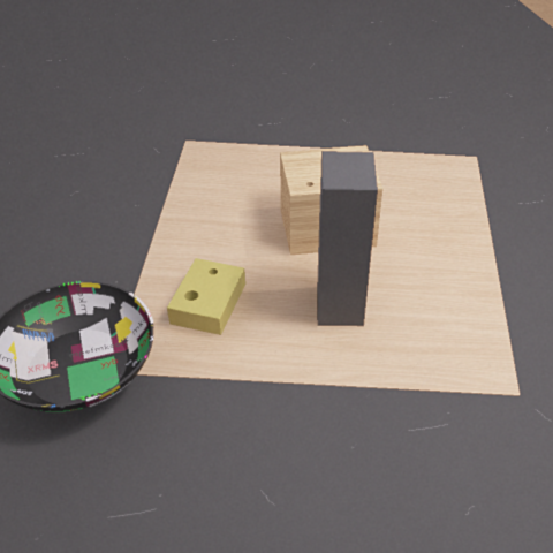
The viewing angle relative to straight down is 46°.
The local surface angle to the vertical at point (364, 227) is 0°.
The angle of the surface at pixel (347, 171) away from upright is 90°.
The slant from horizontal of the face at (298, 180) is 0°.
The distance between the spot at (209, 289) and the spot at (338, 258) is 13 cm.
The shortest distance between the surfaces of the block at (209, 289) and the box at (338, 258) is 7 cm.
